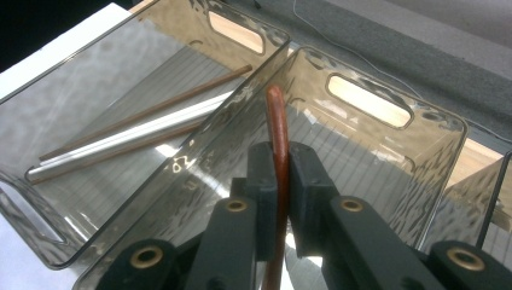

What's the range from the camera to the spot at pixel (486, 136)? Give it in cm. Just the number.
105.6
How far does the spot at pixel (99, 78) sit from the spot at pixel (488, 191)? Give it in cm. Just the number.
36.0
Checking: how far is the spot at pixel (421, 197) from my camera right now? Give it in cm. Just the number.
20.6
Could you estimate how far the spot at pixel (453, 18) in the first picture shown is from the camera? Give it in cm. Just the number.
133.6
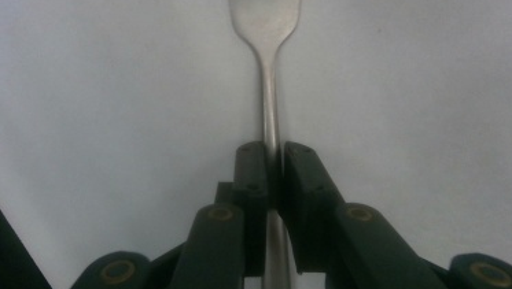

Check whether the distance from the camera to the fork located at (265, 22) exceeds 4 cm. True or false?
true
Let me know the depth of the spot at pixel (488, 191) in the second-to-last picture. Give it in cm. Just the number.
18.7
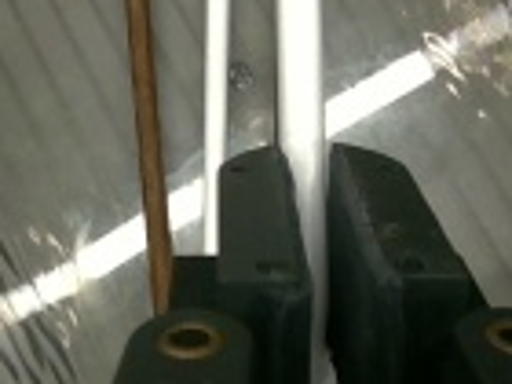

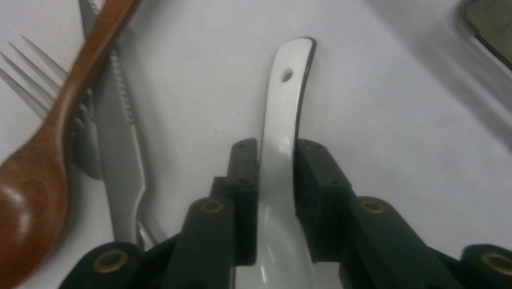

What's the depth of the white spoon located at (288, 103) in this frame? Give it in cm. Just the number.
9.6
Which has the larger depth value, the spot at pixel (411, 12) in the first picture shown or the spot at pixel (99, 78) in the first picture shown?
spot at pixel (411, 12) in the first picture shown
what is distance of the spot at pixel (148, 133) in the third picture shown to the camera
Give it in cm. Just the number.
20.9
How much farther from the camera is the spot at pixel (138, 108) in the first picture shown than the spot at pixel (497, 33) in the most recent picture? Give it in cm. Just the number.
19.9
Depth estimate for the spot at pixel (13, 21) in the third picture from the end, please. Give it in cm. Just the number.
10.2
